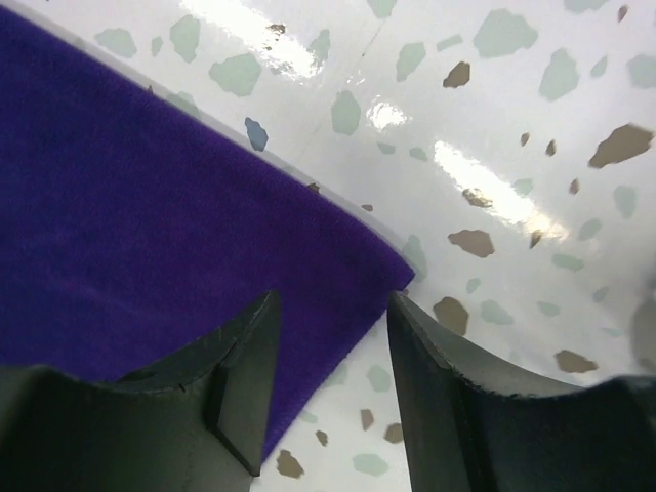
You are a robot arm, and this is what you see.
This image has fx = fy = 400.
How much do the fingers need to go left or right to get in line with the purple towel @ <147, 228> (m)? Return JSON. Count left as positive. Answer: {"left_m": 0.093}
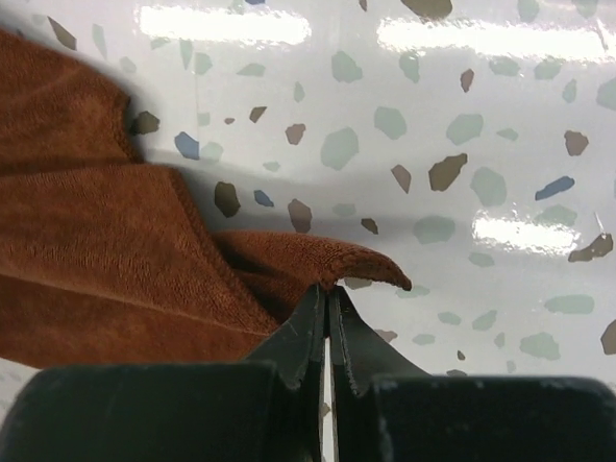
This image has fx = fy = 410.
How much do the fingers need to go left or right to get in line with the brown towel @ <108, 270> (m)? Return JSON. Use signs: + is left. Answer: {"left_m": 0.108}
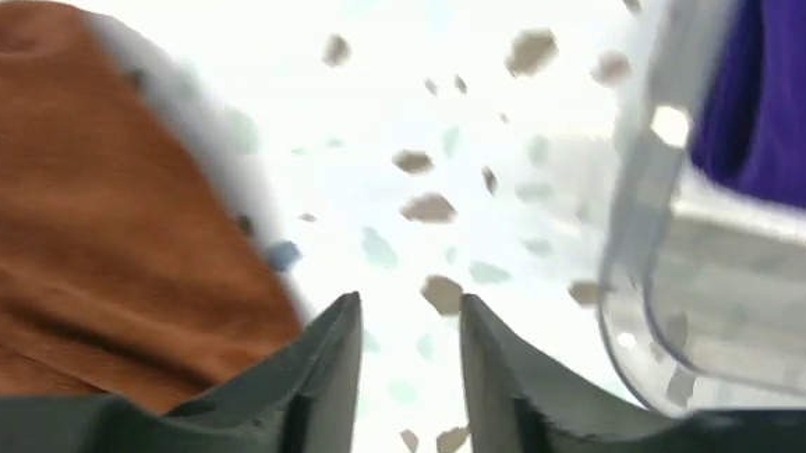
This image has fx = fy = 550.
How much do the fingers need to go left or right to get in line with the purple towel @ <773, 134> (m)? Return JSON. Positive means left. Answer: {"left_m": -0.116}
